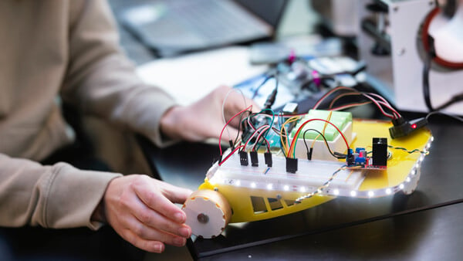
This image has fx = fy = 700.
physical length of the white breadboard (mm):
160
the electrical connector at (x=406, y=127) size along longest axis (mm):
43
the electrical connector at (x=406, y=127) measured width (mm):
19
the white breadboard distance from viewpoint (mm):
713
